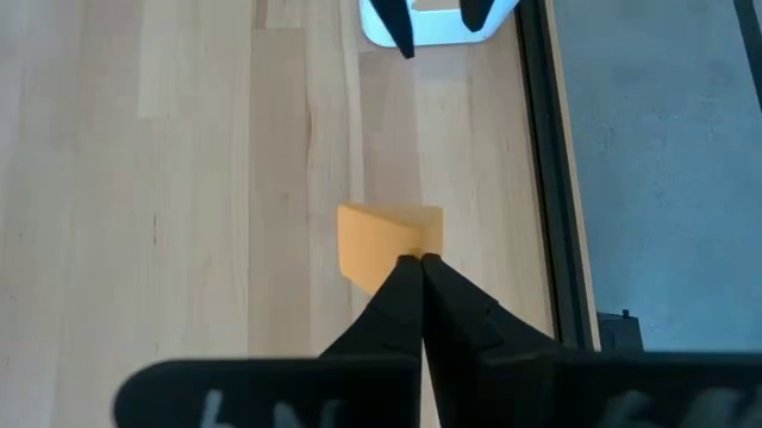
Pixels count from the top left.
What side-to-side motion aligns the claw with the orange block (cm)?
left by 0.9
What's the along-axis gap between the gripper tips and the orange block (cm)?
3.2
